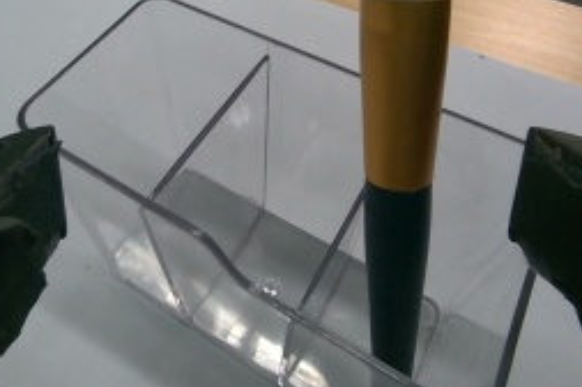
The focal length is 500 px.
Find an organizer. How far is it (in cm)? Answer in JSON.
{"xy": [238, 231], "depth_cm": 21.5}
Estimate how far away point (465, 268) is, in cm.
17.0
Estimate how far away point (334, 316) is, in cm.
19.4
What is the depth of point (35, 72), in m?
0.281
